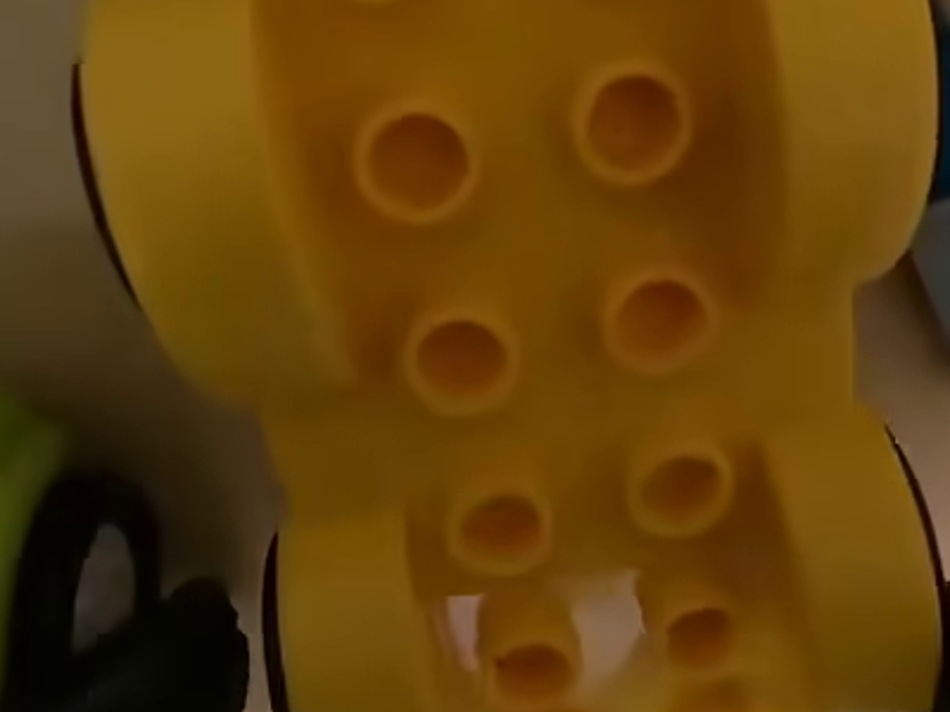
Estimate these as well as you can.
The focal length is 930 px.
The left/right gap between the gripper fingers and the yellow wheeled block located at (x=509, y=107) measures 0.2in to the left.
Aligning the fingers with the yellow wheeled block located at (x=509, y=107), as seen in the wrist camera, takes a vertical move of 2.2in up.
